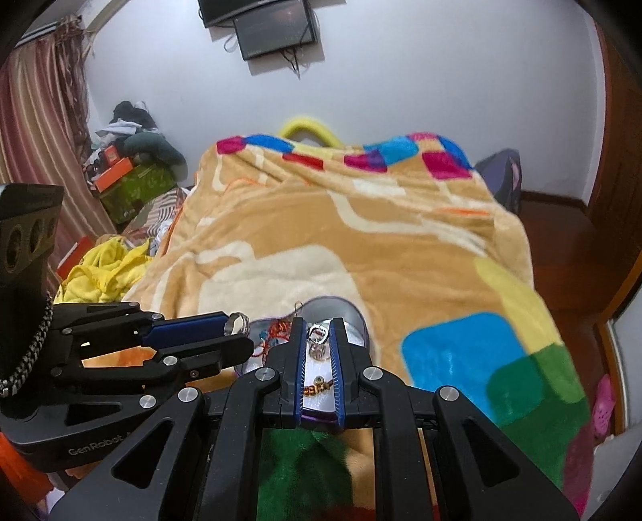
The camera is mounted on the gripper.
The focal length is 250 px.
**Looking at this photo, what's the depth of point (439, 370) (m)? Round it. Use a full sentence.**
Seen from the camera, point (439, 370) lies at a depth of 0.15 m.

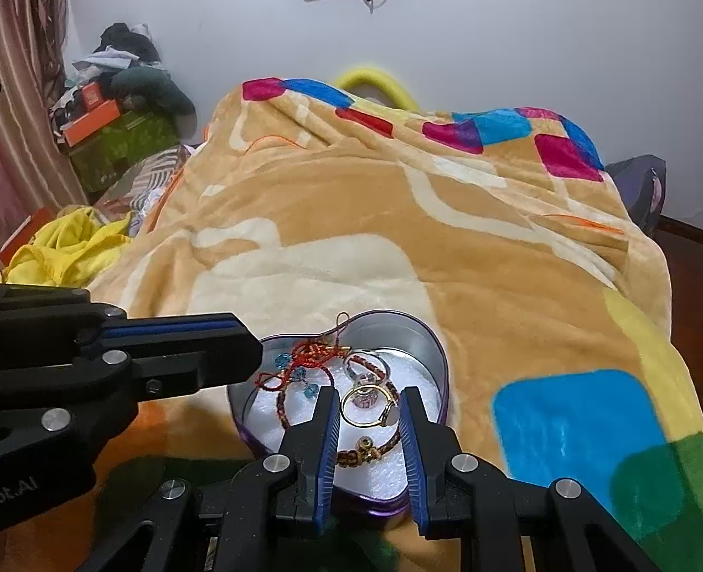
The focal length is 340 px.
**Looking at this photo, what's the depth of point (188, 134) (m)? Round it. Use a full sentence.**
Seen from the camera, point (188, 134) lies at a depth of 1.58 m.

